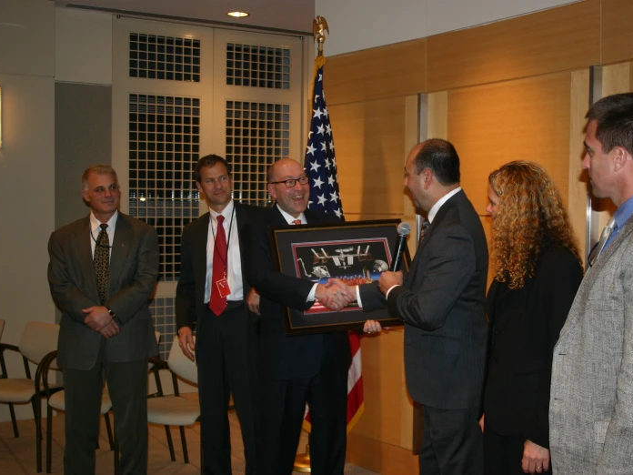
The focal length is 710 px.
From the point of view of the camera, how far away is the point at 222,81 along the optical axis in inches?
302

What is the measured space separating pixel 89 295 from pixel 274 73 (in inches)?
169

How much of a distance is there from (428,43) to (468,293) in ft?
7.56

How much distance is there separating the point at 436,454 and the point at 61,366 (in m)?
2.51

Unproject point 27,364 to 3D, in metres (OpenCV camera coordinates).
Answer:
(-2.42, 1.06, 5.98)

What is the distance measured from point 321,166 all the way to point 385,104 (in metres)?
0.62

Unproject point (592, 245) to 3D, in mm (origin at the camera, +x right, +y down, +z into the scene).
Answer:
(1456, 41, 3712)

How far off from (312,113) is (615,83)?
2.16 metres

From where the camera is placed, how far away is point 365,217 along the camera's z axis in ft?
17.0

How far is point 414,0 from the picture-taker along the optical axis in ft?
15.7

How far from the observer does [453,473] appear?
2.90 meters

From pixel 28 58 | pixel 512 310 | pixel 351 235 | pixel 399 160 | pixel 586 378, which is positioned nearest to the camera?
pixel 586 378

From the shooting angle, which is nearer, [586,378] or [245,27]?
[586,378]

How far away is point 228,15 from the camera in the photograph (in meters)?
7.13

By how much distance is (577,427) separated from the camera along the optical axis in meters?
1.91

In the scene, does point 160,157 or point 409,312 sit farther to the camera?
point 160,157

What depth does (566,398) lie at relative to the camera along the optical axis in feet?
6.34

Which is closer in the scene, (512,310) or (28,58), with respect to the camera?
(512,310)

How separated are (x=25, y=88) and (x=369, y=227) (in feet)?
14.1

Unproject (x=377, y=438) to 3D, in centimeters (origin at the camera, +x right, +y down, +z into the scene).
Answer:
(43, 142, 500)

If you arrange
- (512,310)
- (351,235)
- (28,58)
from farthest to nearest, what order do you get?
(28,58) > (351,235) > (512,310)

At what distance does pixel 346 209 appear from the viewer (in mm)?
5341

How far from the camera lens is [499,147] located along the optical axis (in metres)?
4.24
